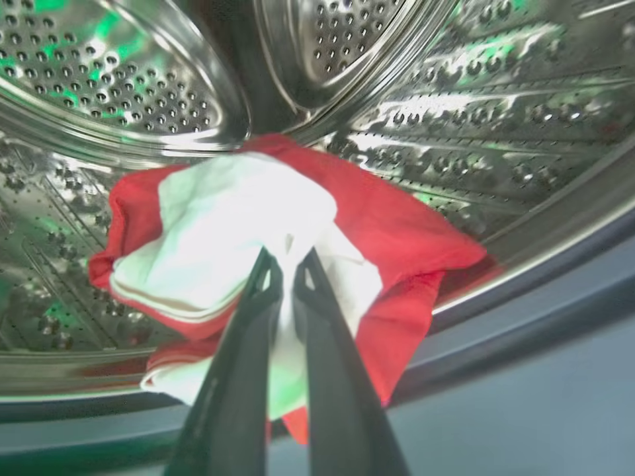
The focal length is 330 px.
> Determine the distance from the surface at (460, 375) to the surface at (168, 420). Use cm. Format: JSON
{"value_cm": 13.6}
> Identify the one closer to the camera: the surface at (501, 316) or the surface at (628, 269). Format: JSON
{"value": "surface at (628, 269)"}
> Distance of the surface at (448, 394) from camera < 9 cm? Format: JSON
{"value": false}
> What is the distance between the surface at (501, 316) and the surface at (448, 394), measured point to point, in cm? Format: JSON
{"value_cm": 4.3}
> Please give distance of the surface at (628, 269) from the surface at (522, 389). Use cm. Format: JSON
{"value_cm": 6.1}
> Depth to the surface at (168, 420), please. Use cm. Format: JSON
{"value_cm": 14.7}
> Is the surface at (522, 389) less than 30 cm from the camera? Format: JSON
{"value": true}
